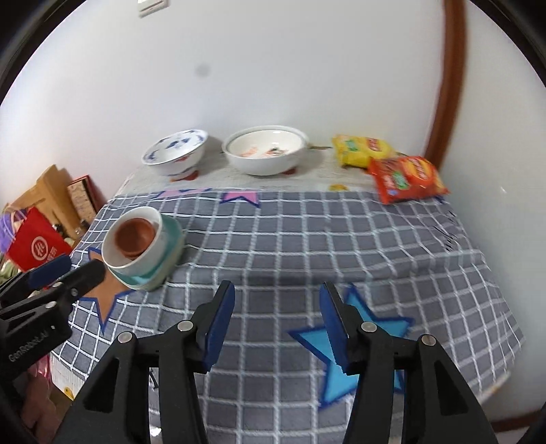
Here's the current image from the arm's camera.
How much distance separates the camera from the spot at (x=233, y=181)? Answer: Around 46.0 cm.
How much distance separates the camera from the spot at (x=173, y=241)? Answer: Around 30.0 cm.
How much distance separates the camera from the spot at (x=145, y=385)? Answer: Around 4.8 cm.
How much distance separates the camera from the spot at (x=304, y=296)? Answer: Around 27.5 cm.
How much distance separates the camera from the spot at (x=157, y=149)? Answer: Around 48.6 cm.
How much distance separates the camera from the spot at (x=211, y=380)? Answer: Around 20.1 cm.
